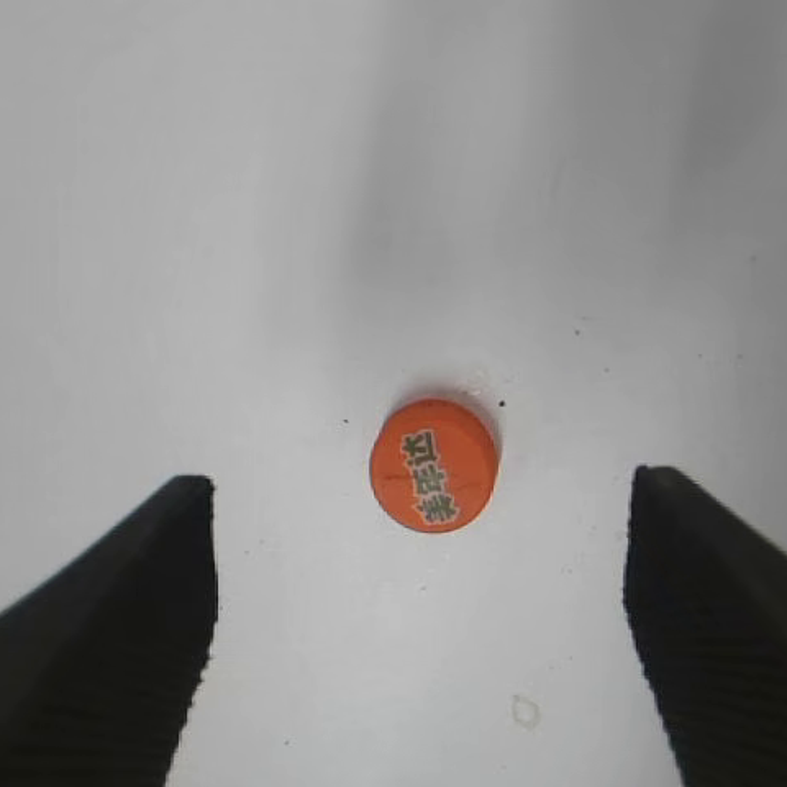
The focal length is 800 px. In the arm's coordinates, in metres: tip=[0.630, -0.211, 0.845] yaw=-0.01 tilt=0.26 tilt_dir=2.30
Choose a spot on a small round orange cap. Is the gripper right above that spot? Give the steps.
Small round orange cap: at (433, 463)
Where the gripper would land: (465, 413)
Gap right in the image ≈ -0.006 m
Gap up in the image ≈ -0.010 m
Image right, in the arm's axes = (cos(yaw), sin(yaw)) = (cos(-0.01), sin(-0.01)) = (1.000, -0.010)
Image up, in the arm's axes = (-sin(yaw), cos(yaw)) = (0.010, 1.000)
Move = gap right × image right + gap up × image up = -0.006 × (1.000, -0.010) + (-0.010) × (0.010, 1.000) = (-0.006, -0.010) m
New position = tip + move = (0.630, -0.211) + (-0.006, -0.010) = (0.624, -0.221) m
Length of the move = √((-0.006)² + (-0.010)²) = 0.012 m
Lined up (within 0.02 m)? 0.012 < 0.02, so yes
